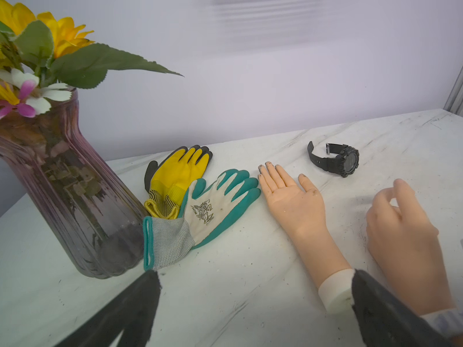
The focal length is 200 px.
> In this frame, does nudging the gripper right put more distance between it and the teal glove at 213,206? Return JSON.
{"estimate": true}
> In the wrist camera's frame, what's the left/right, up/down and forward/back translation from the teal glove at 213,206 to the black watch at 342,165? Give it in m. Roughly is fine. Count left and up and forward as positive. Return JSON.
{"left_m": -0.23, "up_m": 0.07, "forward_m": 0.03}
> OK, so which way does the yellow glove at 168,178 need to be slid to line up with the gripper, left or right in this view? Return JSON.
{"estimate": "right"}
